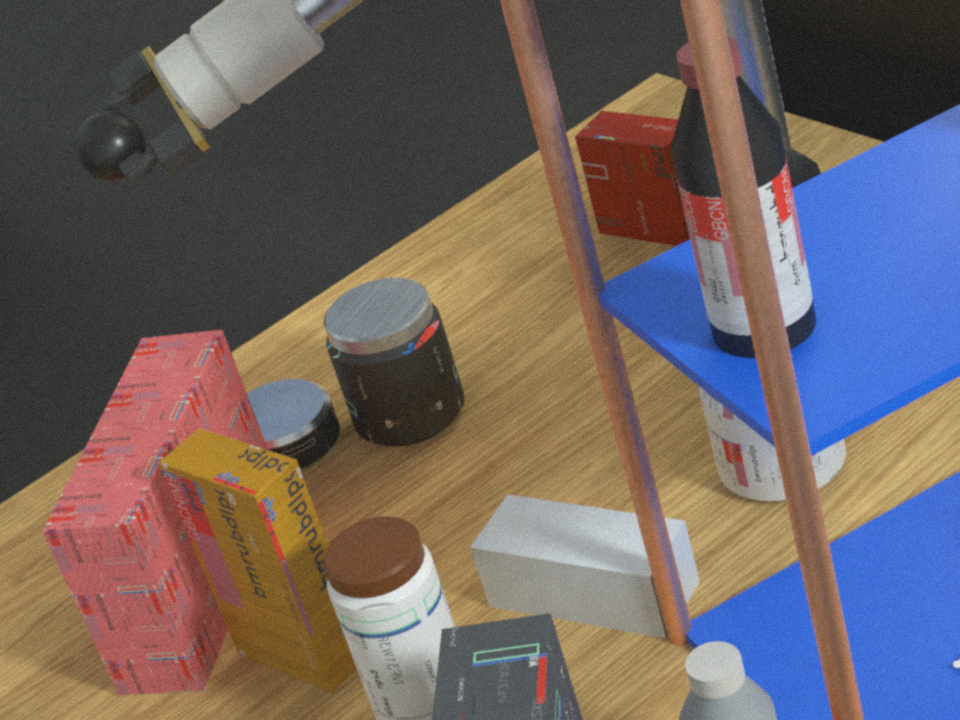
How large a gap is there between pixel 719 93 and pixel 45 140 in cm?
286.9

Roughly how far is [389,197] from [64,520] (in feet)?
6.14

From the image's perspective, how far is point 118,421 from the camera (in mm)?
1440

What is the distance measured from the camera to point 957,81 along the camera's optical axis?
5.899 feet

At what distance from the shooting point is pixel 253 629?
1.41 metres

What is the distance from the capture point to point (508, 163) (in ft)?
10.48

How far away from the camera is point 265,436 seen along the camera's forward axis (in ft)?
5.20

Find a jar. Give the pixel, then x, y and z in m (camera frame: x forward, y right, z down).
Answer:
[389,613], at (1.248, -0.053, 0.148)

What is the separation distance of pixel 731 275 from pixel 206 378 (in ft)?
1.65

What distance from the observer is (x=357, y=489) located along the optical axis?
1563 millimetres

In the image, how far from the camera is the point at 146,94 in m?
1.32

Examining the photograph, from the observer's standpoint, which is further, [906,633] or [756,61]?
[756,61]

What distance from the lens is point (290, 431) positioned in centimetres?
158.2

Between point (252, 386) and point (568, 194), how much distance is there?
0.61 m

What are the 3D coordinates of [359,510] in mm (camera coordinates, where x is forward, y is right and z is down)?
(1542, -87, 108)

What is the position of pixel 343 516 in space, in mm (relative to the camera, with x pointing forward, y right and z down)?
(1541, -98, 113)

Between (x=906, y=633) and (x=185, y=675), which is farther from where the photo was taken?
(x=185, y=675)
